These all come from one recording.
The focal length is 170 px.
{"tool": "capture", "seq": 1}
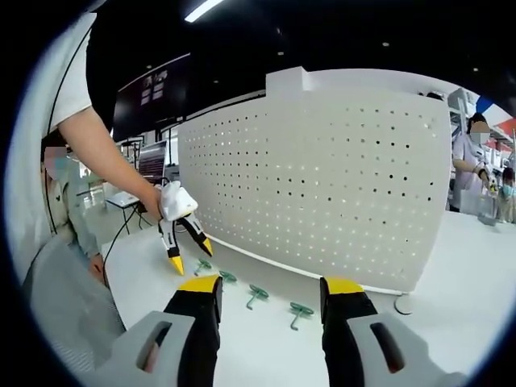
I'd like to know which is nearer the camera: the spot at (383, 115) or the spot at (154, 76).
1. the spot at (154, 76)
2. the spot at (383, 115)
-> 2
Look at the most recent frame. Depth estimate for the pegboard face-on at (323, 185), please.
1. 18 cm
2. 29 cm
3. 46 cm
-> 2
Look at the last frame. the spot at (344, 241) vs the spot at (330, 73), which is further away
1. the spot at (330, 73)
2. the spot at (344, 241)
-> 1
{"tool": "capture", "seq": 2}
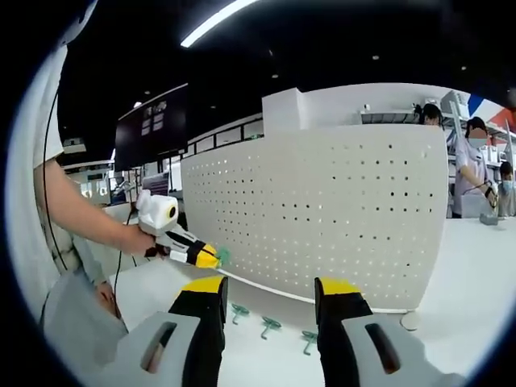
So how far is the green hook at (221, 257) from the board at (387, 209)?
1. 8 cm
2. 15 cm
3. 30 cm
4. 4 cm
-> 3
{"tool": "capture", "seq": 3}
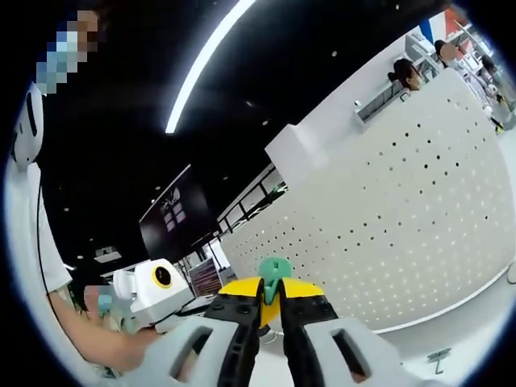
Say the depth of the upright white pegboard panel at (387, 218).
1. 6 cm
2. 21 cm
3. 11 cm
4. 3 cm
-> 2
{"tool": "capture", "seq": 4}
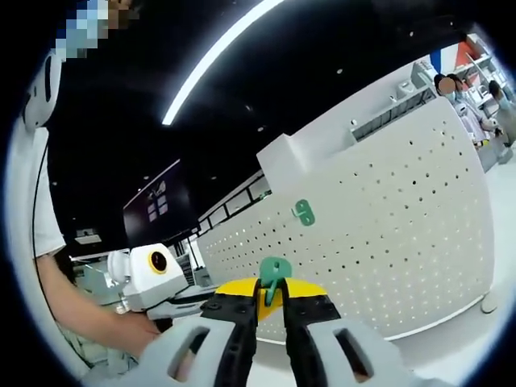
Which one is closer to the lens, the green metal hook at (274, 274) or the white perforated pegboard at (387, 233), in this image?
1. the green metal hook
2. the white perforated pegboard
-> 1
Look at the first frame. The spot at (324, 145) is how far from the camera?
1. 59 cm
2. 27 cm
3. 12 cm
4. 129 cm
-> 2
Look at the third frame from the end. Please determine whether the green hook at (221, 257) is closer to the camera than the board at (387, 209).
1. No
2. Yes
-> 1
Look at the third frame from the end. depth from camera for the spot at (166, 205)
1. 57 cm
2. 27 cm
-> 2
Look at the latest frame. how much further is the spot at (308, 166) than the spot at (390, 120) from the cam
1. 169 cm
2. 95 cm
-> 2
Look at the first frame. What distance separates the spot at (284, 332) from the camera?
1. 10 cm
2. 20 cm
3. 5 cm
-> 2
